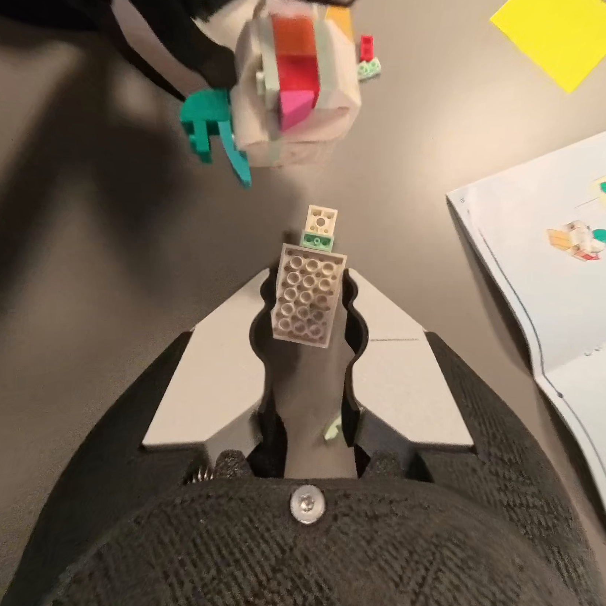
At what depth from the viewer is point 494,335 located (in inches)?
7.07

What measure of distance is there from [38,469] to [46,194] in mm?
146

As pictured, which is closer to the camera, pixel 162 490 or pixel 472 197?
pixel 162 490

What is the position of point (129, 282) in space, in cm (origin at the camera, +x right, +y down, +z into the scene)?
(-9.7, -1.1, 16.8)

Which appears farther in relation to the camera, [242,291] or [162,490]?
[242,291]

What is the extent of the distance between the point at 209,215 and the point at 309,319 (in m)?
0.087

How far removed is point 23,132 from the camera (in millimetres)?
173

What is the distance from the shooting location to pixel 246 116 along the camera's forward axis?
0.077 meters

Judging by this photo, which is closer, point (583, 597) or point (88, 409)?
point (583, 597)

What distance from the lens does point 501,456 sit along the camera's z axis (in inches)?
2.37

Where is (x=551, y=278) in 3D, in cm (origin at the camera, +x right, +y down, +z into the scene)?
(15.3, -1.5, 17.9)

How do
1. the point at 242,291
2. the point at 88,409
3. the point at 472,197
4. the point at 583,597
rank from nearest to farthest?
the point at 583,597 < the point at 242,291 < the point at 88,409 < the point at 472,197

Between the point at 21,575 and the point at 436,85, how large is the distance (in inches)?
10.80

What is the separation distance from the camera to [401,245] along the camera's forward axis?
7.16 inches

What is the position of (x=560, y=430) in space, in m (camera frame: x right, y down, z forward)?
(0.155, 0.077, 0.176)

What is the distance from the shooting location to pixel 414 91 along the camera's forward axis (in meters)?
0.194

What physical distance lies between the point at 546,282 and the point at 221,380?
20.0cm

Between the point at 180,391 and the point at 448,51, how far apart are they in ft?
0.869

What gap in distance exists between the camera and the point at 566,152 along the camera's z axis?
0.196 metres

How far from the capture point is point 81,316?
16.4 cm

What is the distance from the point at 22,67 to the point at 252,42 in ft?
0.669

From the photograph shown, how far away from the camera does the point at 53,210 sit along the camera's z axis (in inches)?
6.67

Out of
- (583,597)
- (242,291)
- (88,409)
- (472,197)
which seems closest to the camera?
(583,597)
